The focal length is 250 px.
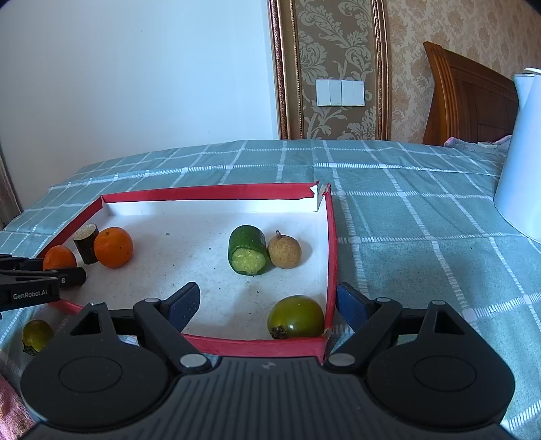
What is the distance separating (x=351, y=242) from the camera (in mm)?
240

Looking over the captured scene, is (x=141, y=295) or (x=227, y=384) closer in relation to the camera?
(x=227, y=384)

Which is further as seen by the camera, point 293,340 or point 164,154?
point 164,154

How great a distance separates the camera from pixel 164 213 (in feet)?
1.018

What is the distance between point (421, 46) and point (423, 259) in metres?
0.999

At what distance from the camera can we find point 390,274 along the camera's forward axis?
200 mm

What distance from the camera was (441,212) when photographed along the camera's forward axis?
0.273 metres

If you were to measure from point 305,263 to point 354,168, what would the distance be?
0.806 feet

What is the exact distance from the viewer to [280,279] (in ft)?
0.677

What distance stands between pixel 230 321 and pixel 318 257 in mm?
97

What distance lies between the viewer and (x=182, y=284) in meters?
0.210

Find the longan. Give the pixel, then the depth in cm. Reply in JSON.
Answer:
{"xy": [285, 249], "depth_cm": 20.5}

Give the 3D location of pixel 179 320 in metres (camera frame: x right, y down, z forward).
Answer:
(-0.038, 0.040, 0.098)

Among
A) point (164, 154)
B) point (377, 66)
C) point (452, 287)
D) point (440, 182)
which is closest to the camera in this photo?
point (452, 287)

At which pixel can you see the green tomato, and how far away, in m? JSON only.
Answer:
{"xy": [296, 316], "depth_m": 0.139}

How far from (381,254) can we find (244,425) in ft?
0.711

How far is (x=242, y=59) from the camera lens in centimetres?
69.2

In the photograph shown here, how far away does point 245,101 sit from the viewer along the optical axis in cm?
76.9

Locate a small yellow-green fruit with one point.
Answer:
(36, 335)

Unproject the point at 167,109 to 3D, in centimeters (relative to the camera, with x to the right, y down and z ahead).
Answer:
(-34.0, -39.2, 74.0)
